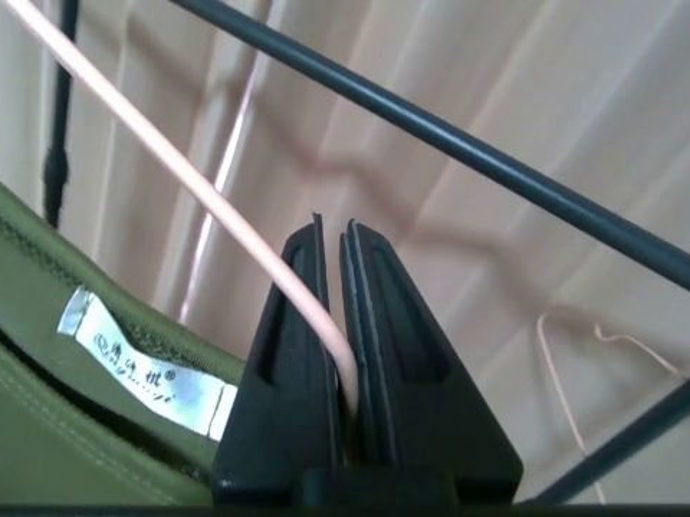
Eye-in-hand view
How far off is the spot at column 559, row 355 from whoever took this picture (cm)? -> 59.6 centimetres
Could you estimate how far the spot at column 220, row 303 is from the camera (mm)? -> 796 millimetres
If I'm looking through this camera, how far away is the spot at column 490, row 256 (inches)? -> 22.2 inches
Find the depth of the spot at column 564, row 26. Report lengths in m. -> 0.428 metres
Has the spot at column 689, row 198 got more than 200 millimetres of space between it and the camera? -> yes
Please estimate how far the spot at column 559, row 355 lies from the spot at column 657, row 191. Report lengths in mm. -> 226 millimetres
